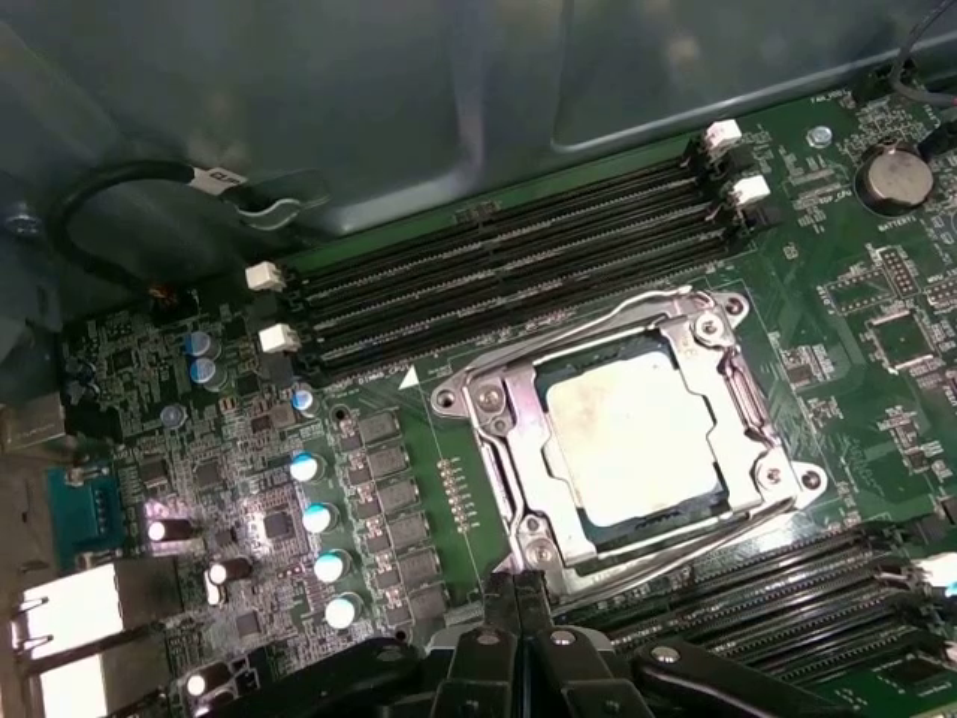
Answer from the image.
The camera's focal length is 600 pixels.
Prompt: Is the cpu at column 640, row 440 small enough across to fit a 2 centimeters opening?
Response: Nope

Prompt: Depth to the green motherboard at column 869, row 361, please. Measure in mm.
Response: It's 180 millimeters away.

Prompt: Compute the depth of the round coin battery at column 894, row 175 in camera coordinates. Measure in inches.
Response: It's about 7.4 inches away.

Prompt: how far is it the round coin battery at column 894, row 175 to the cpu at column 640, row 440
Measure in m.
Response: approx 0.122 meters

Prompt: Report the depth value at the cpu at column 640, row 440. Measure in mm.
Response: Looks like 168 millimeters.

